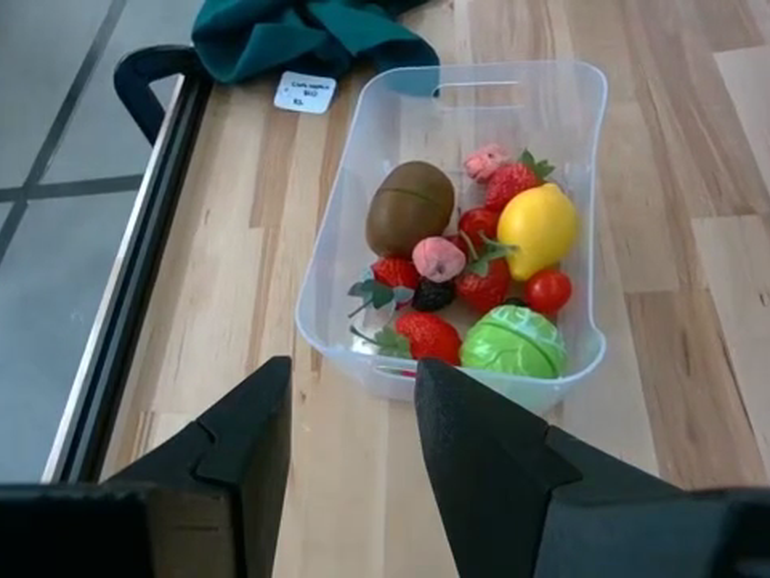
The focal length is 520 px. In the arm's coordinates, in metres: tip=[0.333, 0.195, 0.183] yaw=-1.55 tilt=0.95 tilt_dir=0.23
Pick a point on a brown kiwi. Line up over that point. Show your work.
Brown kiwi: at (409, 204)
Where the gripper would land: (446, 526)
Gap right in the picture ≈ 0.007 m, ignoring height (the point only appears left of the landing spot because of the viewpoint)
Gap up in the picture ≈ 0.169 m
Picture right, in the arm's axes = (cos(yaw), sin(yaw)) = (cos(-1.55), sin(-1.55)) = (0.021, -1.000)
Picture up, in the arm's axes = (-sin(yaw), cos(yaw)) = (1.000, 0.021)
Move = gap right × picture right + gap up × picture up = 0.007 × (0.021, -1.000) + 0.169 × (1.000, 0.021) = (0.169, -0.003) m
Goal = tip + move = (0.333, 0.195) + (0.169, -0.003) = (0.502, 0.192) m
Length of the move = √(0.169² + (-0.003)²) = 0.169 m
Lined up to begin with (within 0.02 m)? 0.169 ≥ 0.02, so no
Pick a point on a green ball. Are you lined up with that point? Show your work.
Green ball: at (515, 341)
Where the gripper would land: (446, 526)
Gap right in the picture ≈ 0.046 m
Gap up in the picture ≈ 0.069 m
Picture right, in the arm's axes = (cos(yaw), sin(yaw)) = (cos(-1.55), sin(-1.55)) = (0.021, -1.000)
Picture up, in the arm's axes = (-sin(yaw), cos(yaw)) = (1.000, 0.021)
Move = gap right × picture right + gap up × picture up = 0.046 × (0.021, -1.000) + 0.069 × (1.000, 0.021) = (0.070, -0.045) m
Goal = tip + move = (0.333, 0.195) + (0.070, -0.045) = (0.403, 0.150) m
Length of the move = √(0.070² + (-0.045)²) = 0.083 m
Lined up (within 0.02 m)? 0.083 ≥ 0.02, so no
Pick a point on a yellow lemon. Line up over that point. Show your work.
Yellow lemon: at (536, 228)
Where the gripper would land: (446, 526)
Gap right in the picture ≈ 0.072 m
Gap up in the picture ≈ 0.140 m
Picture right, in the arm's axes = (cos(yaw), sin(yaw)) = (cos(-1.55), sin(-1.55)) = (0.021, -1.000)
Picture up, in the arm's axes = (-sin(yaw), cos(yaw)) = (1.000, 0.021)
Move = gap right × picture right + gap up × picture up = 0.072 × (0.021, -1.000) + 0.140 × (1.000, 0.021) = (0.142, -0.069) m
Goal = tip + move = (0.333, 0.195) + (0.142, -0.069) = (0.475, 0.126) m
Length of the move = √(0.142² + (-0.069)²) = 0.158 m
Lined up to begin with (within 0.02 m)? 0.158 ≥ 0.02, so no
